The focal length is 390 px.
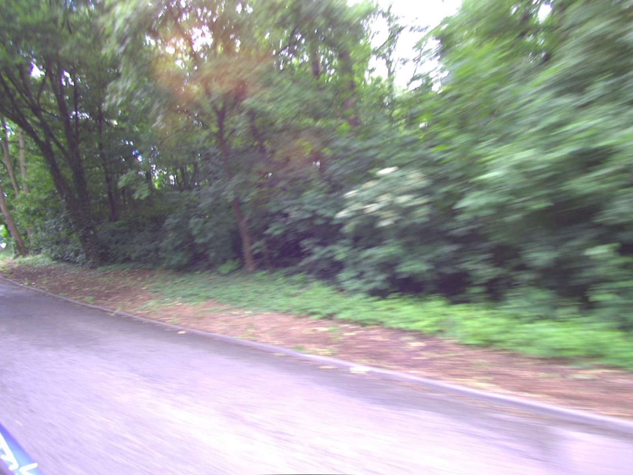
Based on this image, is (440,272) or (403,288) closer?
(440,272)

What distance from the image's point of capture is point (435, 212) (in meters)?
6.11

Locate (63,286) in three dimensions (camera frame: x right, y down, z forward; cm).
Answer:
(-851, 161, 1313)

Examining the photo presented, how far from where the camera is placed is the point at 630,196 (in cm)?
387

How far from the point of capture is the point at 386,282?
6456 millimetres

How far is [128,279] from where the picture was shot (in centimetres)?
1239

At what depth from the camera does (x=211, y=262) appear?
11.8 m

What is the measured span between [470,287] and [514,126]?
100 inches

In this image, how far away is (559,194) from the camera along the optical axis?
15.5ft

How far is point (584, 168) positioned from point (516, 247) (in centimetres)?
168

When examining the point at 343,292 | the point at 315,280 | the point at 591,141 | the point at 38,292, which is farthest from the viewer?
the point at 38,292

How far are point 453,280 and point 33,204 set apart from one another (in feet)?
77.1

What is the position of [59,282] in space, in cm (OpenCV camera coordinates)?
(-929, 156, 1407)

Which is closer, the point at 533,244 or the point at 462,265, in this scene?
the point at 533,244

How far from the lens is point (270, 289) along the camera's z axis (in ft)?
27.7

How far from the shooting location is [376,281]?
264 inches

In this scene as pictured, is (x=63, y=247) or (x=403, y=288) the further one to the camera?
(x=63, y=247)

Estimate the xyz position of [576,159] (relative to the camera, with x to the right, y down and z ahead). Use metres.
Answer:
(2.92, -0.85, 4.49)

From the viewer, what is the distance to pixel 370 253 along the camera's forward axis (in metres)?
7.19

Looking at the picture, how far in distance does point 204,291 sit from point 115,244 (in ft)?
28.8

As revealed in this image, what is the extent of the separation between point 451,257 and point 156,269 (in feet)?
34.2

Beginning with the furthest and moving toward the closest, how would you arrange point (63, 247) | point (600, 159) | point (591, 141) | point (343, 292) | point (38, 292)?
point (63, 247)
point (38, 292)
point (343, 292)
point (600, 159)
point (591, 141)

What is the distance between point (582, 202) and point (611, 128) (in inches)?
33.8
